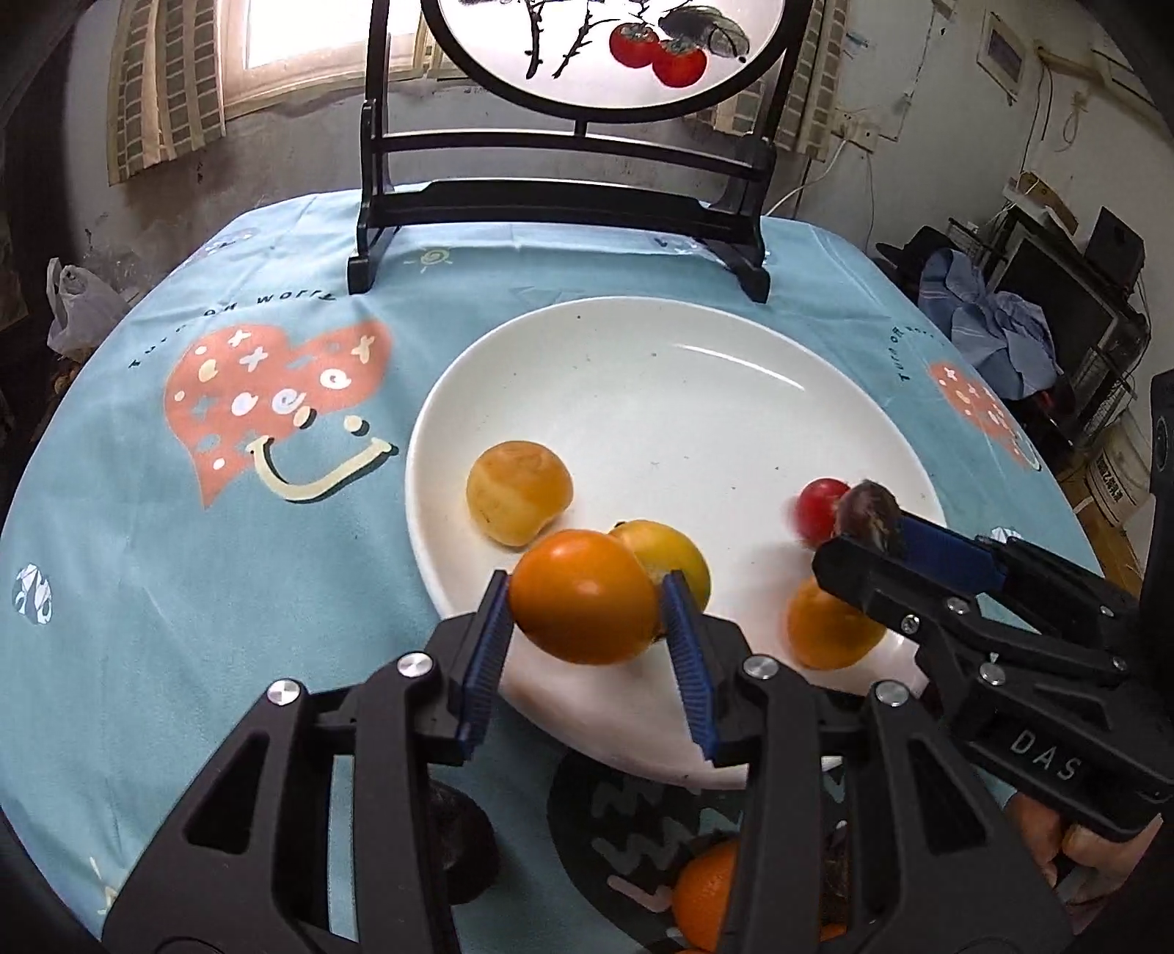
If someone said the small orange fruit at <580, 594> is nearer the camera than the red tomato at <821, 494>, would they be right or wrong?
right
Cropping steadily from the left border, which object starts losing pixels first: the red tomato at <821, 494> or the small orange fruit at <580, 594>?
the small orange fruit
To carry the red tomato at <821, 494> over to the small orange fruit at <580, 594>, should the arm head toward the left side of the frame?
yes
